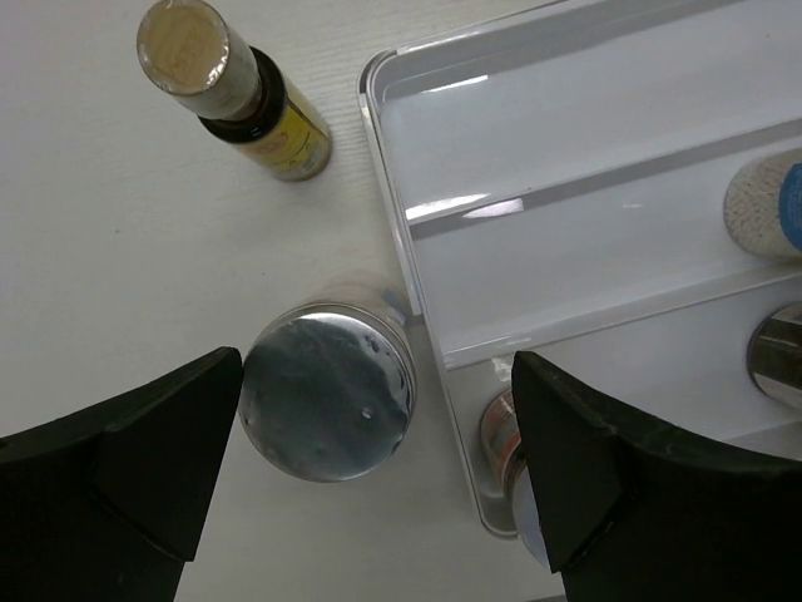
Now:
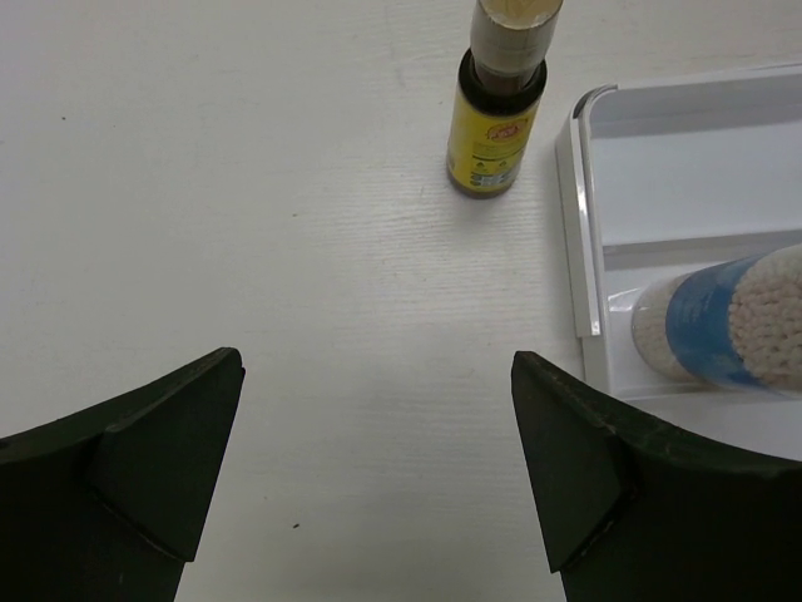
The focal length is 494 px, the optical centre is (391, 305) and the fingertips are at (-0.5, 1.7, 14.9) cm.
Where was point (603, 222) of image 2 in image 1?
[407, 200]
